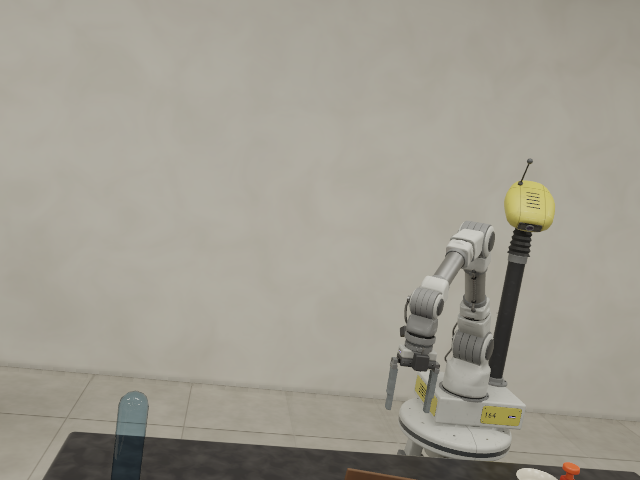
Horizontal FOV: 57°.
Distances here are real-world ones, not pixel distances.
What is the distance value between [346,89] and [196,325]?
5.690ft

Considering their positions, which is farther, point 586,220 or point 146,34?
point 586,220

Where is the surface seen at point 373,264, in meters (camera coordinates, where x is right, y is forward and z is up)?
(0.345, 3.765, -0.158)

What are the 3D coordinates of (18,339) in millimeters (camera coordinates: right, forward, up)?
(-1822, 3531, -601)

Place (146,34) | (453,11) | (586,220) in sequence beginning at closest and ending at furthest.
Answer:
(146,34) → (453,11) → (586,220)

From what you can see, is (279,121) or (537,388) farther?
(537,388)

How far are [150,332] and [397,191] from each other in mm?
1783

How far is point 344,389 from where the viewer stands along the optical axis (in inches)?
152.49

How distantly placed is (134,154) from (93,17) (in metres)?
0.791

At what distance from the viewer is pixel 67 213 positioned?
3.456 m

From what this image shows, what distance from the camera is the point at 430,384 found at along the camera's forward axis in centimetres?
133.5

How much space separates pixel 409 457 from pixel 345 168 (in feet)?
7.659

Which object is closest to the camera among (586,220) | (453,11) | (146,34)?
(146,34)

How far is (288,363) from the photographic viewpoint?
379.1 centimetres

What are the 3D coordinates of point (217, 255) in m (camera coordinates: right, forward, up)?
(-0.635, 3.617, -0.096)

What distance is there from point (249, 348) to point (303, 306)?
1.435 ft

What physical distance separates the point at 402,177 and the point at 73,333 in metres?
2.252

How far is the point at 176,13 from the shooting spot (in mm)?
3366

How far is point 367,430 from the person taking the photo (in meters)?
3.425

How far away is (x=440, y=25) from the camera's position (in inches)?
141.13

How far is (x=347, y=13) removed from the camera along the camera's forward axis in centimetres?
349.7

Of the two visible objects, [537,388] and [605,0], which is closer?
[605,0]

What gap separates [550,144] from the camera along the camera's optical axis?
3.803 metres
